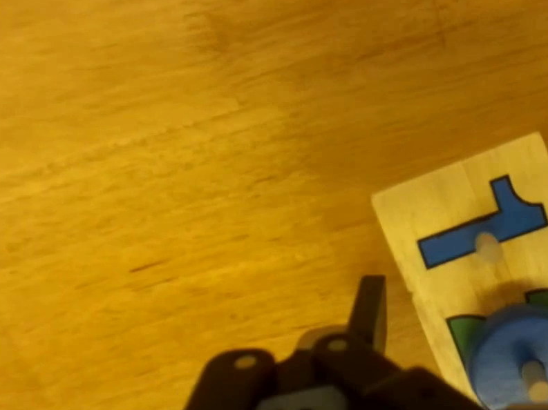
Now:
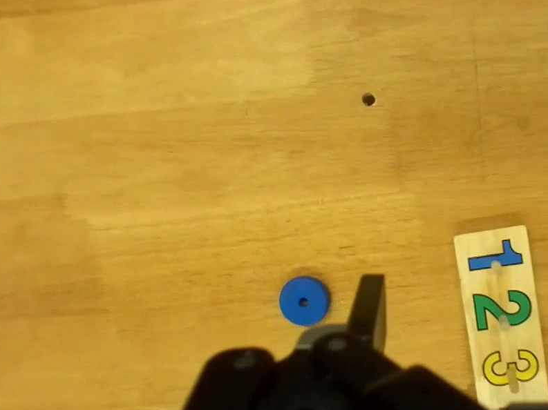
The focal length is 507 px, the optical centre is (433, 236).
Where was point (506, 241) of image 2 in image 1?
[500, 182]
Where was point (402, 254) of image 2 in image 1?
[262, 257]
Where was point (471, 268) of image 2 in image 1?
[430, 261]
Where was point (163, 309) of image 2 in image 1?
out of view
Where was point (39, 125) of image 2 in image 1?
out of view
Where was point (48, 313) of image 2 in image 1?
out of view
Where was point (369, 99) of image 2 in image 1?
out of view
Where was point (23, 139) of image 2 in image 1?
out of view
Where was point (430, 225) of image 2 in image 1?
[312, 177]
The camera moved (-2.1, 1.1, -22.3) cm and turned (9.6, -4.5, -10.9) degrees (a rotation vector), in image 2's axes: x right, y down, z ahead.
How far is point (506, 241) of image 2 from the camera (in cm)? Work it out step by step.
Same point in image 1: (500, 182)
Lens distortion: small
Without the rotation = (500, 182) rotated by (-9.6, 4.5, 10.9) degrees = (542, 284)
Shift in y = 284 - 241 = 43 px
Pixels from centre = 284 - 236 = 48 px
Depth = (focal length × move down - pixels from centre × move ahead) / shift = (507 × 1.1 - 48 × (-22.3)) / 43 = (557.7 - (-1070.4)) / 43 = 1628.1 / 43 = 37.9 cm
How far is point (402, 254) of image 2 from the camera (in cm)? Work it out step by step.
Same point in image 1: (262, 257)
Lens distortion: small
Without the rotation = (262, 257) rotated by (-9.6, 4.5, 10.9) degrees = (294, 312)
Shift in x = 294 - 402 = -108 px
Pixels from centre = 294 - 433 = -139 px
Depth = (focal length × move right - pixels from centre × move ahead) / shift = (507 × (-2.1) - (-139) × (-22.3)) / (-108) = (-1064.7 - 3099.7) / (-108) = -4164.4 / (-108) = 38.6 cm
